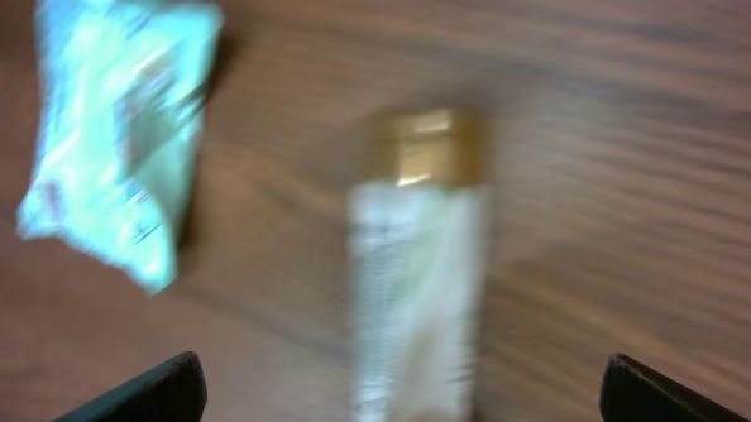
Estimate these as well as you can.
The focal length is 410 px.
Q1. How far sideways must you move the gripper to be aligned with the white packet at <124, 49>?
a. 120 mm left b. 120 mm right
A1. a. 120 mm left

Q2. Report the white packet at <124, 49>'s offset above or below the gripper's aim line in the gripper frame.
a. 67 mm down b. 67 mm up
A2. b. 67 mm up

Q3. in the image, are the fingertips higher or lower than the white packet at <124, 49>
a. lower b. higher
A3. a. lower

